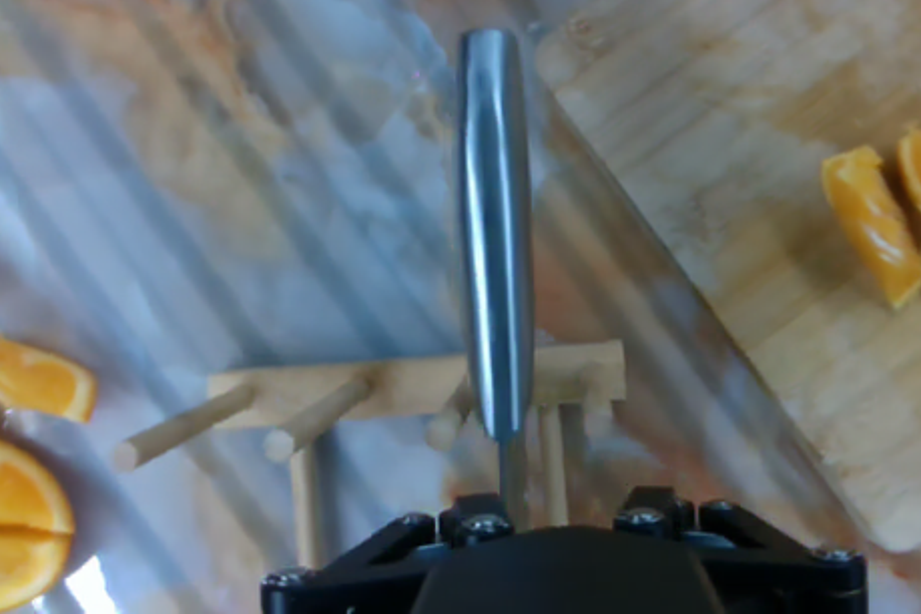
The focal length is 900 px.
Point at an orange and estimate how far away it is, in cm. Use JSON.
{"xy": [855, 189], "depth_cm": 31.0}
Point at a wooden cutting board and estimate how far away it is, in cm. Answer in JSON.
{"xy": [797, 39], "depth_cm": 32.8}
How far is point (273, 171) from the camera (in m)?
0.34
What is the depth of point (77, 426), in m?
0.35
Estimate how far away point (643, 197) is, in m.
0.33
